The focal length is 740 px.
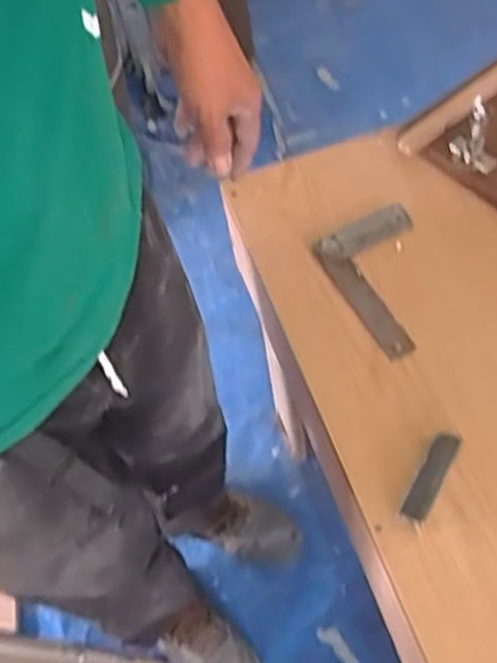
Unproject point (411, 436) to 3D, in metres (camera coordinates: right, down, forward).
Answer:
(0.170, 0.110, 0.752)

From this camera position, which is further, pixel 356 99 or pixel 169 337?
pixel 356 99

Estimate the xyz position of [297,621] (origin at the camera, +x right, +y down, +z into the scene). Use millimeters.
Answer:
(87, 510, 1269)

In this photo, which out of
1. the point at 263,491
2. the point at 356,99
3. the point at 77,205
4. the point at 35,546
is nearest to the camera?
the point at 77,205

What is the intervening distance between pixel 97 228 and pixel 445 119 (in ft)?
2.19

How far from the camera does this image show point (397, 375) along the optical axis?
2.648 ft

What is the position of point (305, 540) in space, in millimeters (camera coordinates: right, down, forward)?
(106, 387, 1340)

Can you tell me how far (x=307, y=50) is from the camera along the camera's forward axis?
6.956 feet

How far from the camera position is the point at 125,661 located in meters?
1.12

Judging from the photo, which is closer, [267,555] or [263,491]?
[267,555]

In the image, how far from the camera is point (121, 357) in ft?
2.10

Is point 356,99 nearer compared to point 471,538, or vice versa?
point 471,538

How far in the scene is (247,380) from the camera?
1526mm

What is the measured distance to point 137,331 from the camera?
25.70 inches

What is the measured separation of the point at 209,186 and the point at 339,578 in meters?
0.88

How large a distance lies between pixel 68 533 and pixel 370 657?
75.6 cm

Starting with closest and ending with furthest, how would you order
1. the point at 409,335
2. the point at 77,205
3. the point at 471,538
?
the point at 77,205
the point at 471,538
the point at 409,335

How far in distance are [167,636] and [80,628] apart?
186 mm

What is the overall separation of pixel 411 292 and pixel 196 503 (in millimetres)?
521

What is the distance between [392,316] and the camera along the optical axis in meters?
0.85

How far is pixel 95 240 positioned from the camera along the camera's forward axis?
437 mm

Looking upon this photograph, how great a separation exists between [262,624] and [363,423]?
0.66 metres

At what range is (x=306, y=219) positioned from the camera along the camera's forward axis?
3.099 feet
